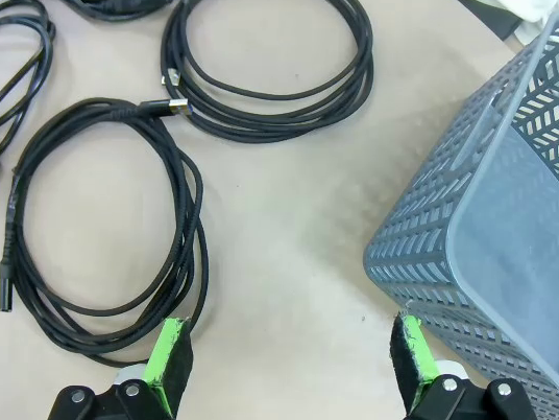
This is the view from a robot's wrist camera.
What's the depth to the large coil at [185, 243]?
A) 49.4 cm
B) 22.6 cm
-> B)
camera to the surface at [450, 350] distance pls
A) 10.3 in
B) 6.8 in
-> A)
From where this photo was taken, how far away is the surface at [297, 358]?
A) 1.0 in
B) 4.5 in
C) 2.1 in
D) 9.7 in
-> D)
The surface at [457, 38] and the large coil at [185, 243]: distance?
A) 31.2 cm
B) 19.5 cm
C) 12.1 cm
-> A)
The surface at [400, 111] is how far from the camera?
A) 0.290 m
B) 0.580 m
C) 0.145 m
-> A)
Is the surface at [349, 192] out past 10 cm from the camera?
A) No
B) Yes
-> B)
